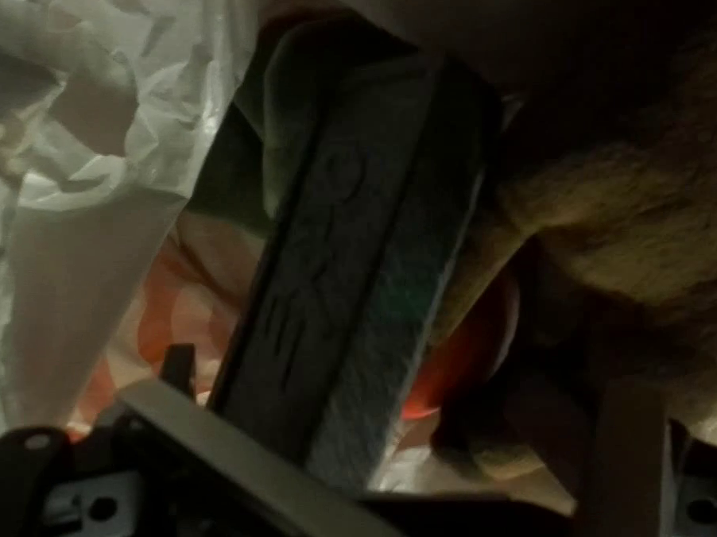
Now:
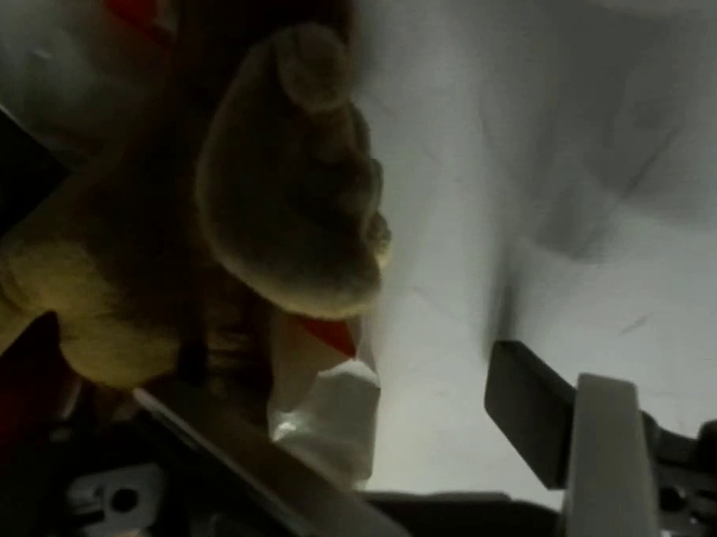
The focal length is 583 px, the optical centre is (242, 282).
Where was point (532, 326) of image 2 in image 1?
out of view
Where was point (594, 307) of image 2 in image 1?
out of view
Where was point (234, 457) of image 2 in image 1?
on the gripper
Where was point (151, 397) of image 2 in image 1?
on the gripper
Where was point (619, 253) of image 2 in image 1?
out of view
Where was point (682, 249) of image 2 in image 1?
out of view
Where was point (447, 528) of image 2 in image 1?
on the gripper
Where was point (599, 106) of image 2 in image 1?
out of view
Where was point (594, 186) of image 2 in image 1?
out of view
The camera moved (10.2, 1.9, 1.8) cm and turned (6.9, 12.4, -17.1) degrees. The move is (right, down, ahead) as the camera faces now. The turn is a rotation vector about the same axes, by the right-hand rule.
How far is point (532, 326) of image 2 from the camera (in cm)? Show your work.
Match in image 1: out of view, so can't triangulate
Depth ≈ 16.2 cm
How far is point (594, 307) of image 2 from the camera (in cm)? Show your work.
Match in image 1: out of view, so can't triangulate
Depth ≈ 15.4 cm
